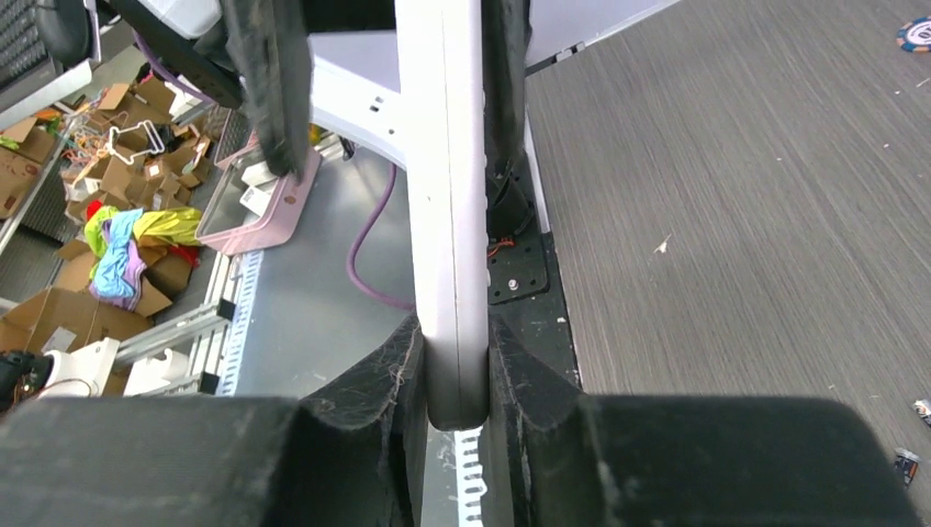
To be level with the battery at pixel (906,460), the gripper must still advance 0.4 inches.
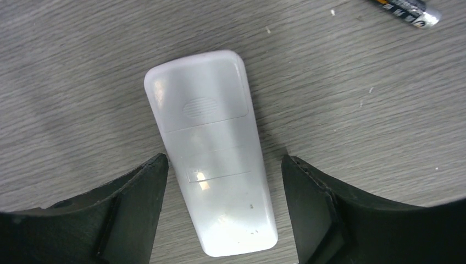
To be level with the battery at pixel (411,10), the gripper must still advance 1.6 inches.
